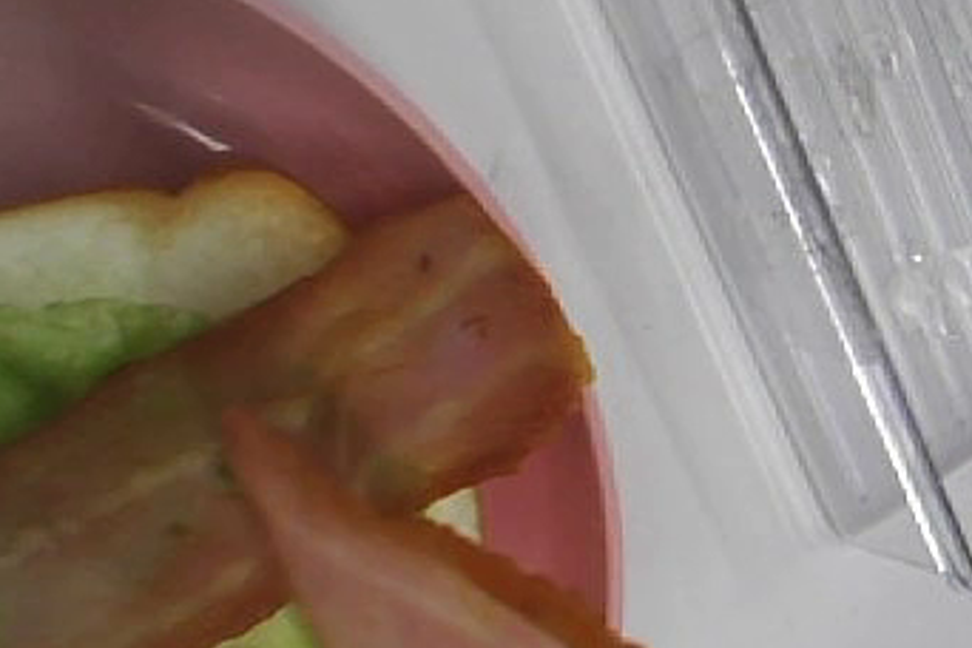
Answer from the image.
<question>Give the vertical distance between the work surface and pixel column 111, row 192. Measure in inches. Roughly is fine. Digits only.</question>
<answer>1</answer>
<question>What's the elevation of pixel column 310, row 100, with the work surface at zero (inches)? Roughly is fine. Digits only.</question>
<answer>1</answer>
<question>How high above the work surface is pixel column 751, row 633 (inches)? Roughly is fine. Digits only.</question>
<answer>0</answer>
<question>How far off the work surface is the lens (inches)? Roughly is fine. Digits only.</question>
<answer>10</answer>
